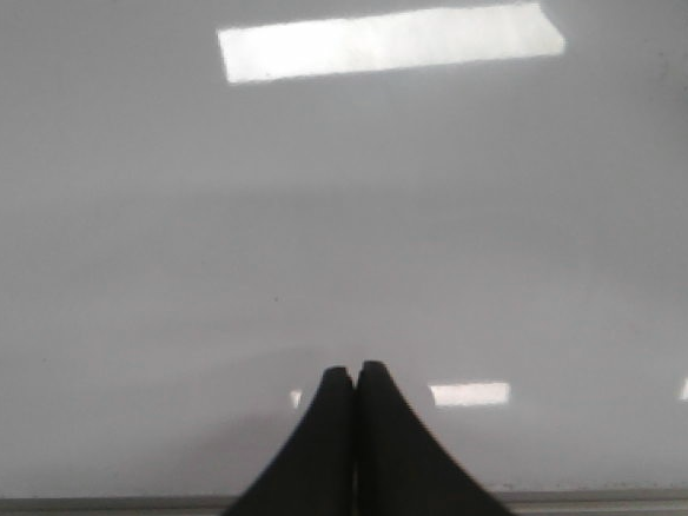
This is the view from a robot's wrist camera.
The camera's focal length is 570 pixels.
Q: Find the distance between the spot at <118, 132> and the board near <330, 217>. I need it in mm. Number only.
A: 65
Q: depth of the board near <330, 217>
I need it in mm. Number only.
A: 163
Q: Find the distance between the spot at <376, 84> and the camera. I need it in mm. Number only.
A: 166
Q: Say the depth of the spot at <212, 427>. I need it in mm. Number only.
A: 159
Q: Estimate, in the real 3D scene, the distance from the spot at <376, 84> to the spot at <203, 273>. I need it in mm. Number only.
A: 73
